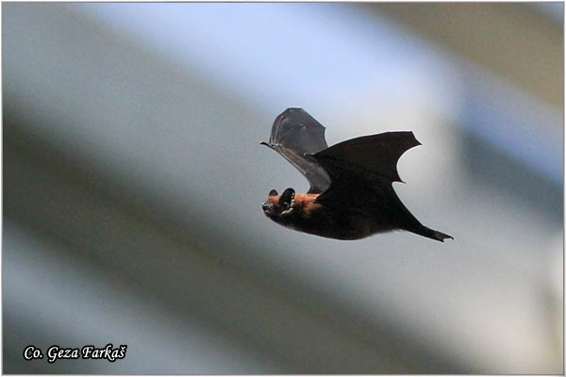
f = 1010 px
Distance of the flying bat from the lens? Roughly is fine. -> From where the picture was taken, the flying bat is about 62 centimetres away.
